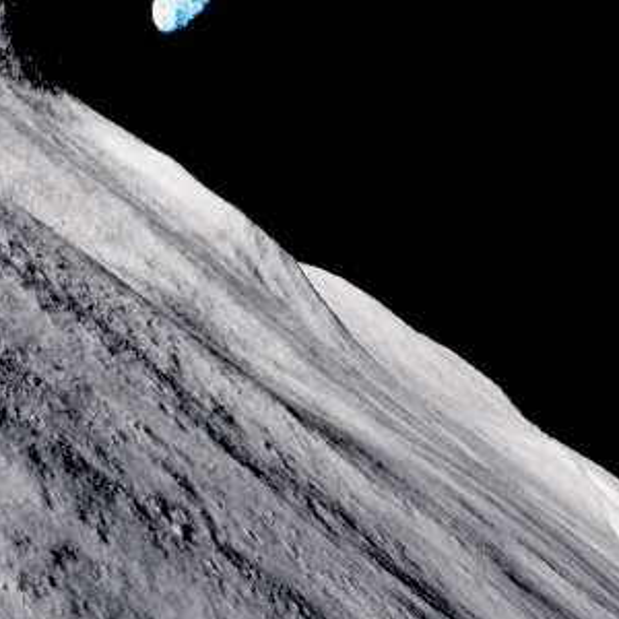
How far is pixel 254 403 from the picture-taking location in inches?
1743

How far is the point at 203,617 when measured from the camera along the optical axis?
14.2m

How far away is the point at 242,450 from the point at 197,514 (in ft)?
38.7

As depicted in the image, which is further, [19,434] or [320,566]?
[320,566]

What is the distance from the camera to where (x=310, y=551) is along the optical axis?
2318 centimetres

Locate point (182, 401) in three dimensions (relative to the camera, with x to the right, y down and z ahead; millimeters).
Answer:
(-6050, 4458, 33005)

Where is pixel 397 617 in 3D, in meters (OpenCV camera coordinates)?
(3.00, 10.25, 22.29)

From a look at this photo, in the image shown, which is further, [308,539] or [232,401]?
[232,401]

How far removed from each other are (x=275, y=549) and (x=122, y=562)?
25.1 feet

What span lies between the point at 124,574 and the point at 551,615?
124 feet

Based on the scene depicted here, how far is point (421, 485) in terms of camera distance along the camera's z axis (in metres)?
62.1

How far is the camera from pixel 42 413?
64.8 ft

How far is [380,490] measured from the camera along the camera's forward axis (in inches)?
1775

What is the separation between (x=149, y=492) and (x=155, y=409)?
9980 mm

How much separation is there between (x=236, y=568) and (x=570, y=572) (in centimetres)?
6695

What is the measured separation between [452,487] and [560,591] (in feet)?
79.8

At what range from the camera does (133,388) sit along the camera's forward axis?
29624mm

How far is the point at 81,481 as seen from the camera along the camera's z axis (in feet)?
55.5

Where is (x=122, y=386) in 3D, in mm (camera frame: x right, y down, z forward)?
(-7811, 3269, 28945)

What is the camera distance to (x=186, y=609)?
14.1 metres

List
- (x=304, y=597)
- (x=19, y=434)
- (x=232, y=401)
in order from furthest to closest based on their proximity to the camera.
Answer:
(x=232, y=401), (x=304, y=597), (x=19, y=434)

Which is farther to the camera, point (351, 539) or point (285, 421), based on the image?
point (285, 421)

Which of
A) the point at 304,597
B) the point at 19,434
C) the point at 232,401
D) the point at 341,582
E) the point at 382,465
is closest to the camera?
the point at 19,434
